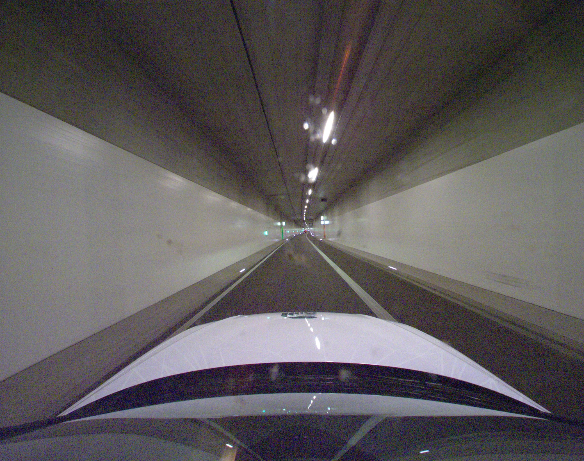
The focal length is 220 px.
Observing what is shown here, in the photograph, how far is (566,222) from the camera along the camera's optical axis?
11.7 ft

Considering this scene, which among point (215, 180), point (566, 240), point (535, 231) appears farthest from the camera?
point (215, 180)

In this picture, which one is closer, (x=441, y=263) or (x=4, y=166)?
(x=4, y=166)

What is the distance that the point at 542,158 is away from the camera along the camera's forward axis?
12.7 feet

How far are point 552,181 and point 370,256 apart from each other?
29.8 ft

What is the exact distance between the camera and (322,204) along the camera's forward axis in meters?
28.5

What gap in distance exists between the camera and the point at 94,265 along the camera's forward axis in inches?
132

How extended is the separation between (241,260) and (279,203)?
1514 centimetres

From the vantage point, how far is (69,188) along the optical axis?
303 cm

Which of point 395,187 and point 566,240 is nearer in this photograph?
point 566,240

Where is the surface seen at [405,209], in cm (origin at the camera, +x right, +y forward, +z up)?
(446, 892, 82)

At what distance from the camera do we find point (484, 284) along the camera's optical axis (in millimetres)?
5214

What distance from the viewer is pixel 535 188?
13.2 ft

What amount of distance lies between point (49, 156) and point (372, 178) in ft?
41.3

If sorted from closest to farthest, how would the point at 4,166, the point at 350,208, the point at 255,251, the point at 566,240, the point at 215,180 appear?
the point at 4,166 < the point at 566,240 < the point at 215,180 < the point at 255,251 < the point at 350,208

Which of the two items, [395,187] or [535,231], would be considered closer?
[535,231]

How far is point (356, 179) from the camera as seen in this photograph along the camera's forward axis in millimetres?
15097

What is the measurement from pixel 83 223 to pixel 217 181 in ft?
18.7

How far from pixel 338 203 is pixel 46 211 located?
2245 centimetres

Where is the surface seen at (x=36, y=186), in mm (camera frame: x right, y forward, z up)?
(-3145, 2646, 517)

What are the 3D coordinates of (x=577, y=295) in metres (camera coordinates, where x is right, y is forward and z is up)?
(4.46, 3.46, -1.04)

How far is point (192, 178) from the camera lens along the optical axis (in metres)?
6.59

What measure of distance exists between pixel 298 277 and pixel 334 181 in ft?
31.7
